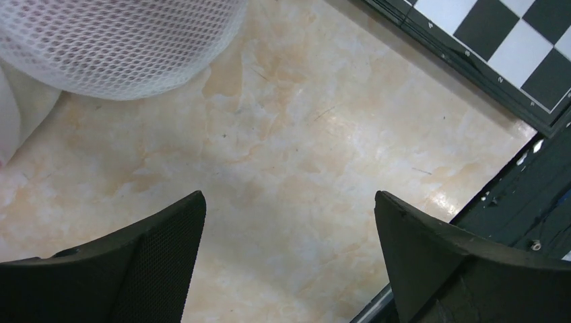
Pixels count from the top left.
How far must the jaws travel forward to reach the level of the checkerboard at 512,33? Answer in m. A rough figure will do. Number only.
0.12

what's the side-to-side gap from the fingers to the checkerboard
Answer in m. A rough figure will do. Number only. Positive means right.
0.16

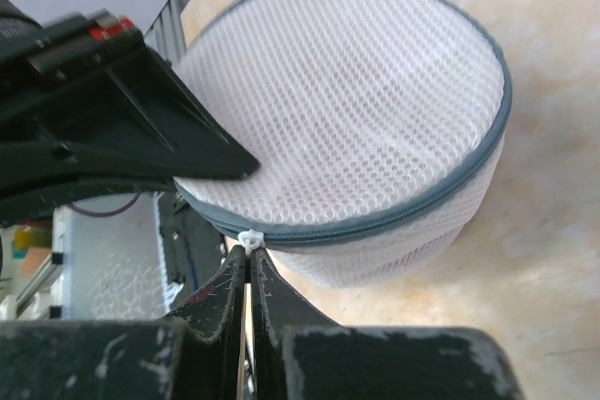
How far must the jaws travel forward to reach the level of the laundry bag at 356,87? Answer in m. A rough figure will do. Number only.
0.06

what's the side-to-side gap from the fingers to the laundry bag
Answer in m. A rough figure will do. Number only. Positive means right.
0.05

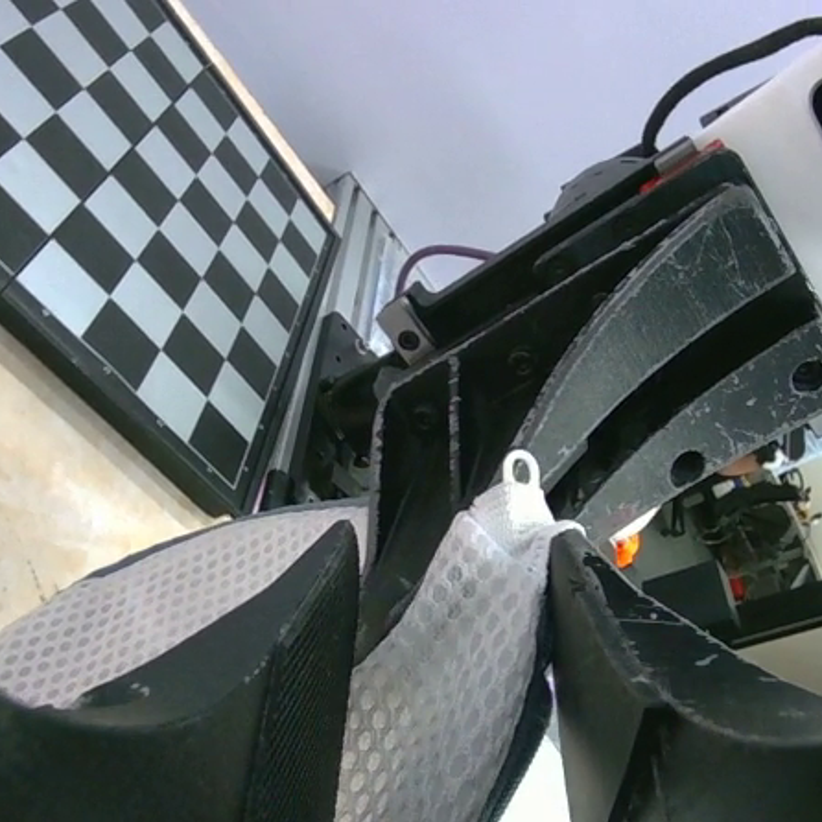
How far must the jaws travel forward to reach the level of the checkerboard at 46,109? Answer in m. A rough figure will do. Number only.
0.30

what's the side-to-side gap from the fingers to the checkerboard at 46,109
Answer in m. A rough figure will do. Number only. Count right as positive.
-0.20

